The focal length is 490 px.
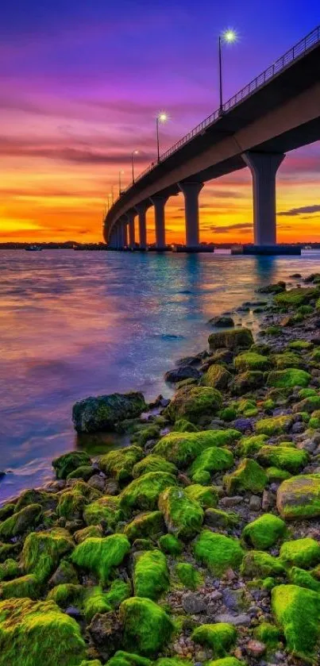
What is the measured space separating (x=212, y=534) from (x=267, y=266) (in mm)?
40579

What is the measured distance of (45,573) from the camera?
3.15 metres

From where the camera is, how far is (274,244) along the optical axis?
186 feet

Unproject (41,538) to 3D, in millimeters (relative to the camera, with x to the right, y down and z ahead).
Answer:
(-807, 1403, 3363)

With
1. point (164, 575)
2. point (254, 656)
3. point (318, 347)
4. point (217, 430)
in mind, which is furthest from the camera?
point (318, 347)

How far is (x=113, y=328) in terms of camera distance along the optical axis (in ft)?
52.5

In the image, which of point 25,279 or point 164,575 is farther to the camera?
point 25,279

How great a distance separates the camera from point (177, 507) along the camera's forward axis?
350 centimetres

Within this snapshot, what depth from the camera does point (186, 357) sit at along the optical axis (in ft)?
33.4

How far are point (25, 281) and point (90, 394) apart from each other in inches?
1452

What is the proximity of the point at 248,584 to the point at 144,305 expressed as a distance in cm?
1975

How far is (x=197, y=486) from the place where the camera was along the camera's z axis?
4.00 meters

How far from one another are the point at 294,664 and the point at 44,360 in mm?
9487

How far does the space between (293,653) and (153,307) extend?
1917 centimetres

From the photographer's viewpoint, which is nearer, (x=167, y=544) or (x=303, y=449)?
(x=167, y=544)

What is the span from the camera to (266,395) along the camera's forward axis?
21.2 ft

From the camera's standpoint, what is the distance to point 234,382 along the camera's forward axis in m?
7.20

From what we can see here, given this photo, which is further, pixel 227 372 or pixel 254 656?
pixel 227 372

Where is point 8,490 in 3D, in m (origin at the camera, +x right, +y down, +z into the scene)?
(-1.55, 1.62, 5.05)

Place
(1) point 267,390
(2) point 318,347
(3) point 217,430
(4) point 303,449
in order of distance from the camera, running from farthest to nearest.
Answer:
(2) point 318,347 → (1) point 267,390 → (3) point 217,430 → (4) point 303,449

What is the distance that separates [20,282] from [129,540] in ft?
131

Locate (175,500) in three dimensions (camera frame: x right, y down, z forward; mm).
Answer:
(115, 1211, 3564)

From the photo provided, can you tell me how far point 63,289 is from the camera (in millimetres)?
33156
